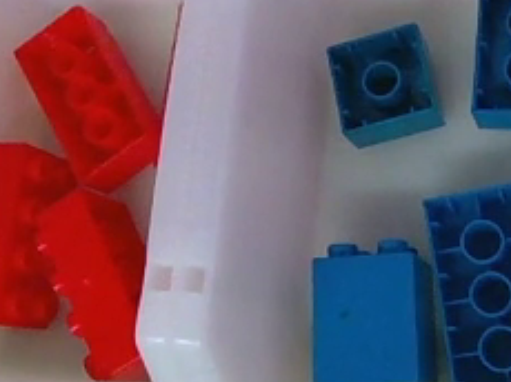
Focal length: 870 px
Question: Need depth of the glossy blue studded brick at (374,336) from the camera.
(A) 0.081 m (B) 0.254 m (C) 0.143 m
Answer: (B)

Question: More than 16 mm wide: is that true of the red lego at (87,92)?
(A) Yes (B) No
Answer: (A)

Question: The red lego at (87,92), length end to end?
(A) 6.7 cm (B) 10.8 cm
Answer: (A)

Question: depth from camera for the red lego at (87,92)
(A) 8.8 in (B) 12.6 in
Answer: (B)

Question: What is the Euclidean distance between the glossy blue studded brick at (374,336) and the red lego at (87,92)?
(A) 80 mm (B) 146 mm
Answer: (B)

